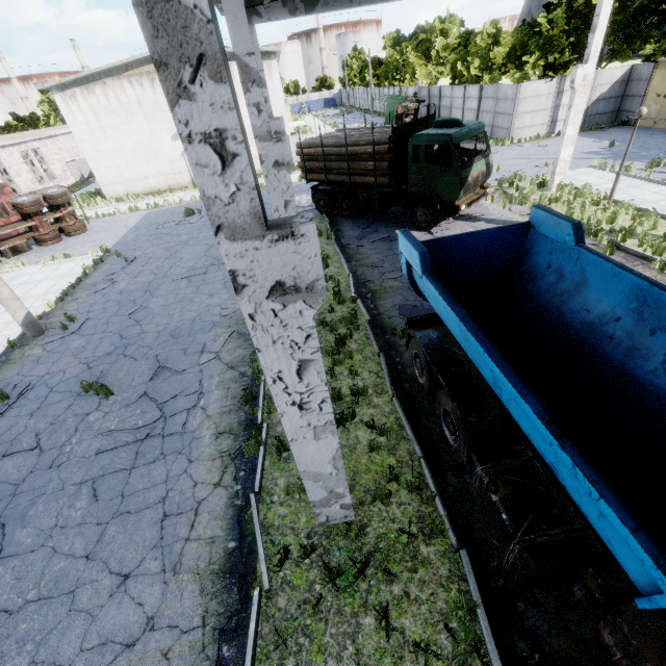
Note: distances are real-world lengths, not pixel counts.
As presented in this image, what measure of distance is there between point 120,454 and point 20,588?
2.39 meters

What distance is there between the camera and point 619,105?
25.6 metres

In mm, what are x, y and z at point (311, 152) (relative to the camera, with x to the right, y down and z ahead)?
(-1021, -8645, 15945)

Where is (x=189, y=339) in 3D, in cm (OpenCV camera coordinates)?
(-440, 21, 1025)

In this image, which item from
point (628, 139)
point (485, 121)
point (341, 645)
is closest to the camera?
point (341, 645)

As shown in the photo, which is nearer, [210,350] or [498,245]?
[498,245]

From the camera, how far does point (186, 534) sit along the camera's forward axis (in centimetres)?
562

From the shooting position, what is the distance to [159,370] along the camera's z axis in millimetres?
9227

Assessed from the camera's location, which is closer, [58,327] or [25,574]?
[25,574]

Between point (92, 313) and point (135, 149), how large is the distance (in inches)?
826

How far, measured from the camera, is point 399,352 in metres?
8.52

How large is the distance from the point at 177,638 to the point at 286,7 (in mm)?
16494

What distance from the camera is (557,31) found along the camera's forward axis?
23438mm

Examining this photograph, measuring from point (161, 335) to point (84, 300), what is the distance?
18.4ft

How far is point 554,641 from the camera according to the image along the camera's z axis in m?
4.04

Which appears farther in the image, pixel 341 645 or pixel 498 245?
pixel 498 245

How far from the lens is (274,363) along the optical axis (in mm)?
3293

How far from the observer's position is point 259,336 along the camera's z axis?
10.1 ft

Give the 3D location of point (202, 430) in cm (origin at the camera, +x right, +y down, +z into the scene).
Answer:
(-288, 215, 736)

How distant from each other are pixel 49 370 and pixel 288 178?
9.06 m

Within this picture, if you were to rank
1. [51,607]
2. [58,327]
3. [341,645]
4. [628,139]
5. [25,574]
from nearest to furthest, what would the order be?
[341,645] < [51,607] < [25,574] < [58,327] < [628,139]

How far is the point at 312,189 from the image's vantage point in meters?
17.6

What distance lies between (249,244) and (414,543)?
4989mm
